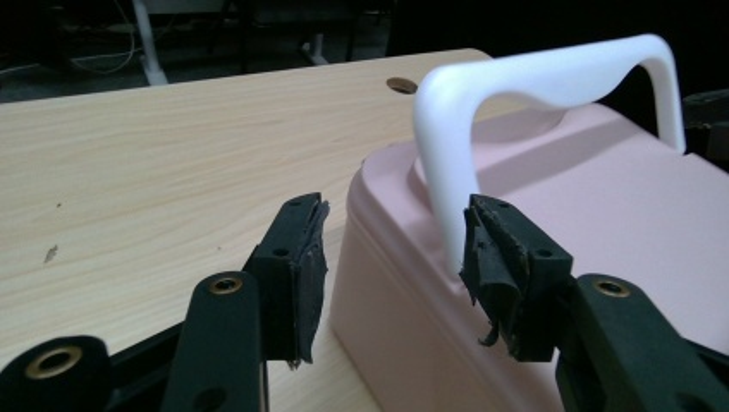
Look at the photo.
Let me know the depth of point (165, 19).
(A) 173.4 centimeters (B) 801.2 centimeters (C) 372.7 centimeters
(A) 173.4 centimeters
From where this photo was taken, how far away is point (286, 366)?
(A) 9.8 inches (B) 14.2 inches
(A) 9.8 inches
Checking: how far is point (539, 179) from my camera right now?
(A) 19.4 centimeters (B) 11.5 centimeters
(A) 19.4 centimeters
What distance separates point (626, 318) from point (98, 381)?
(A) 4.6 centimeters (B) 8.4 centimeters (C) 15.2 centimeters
(B) 8.4 centimeters
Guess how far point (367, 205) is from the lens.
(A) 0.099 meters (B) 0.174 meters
(B) 0.174 meters
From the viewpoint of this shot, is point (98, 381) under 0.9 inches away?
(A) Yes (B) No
(B) No
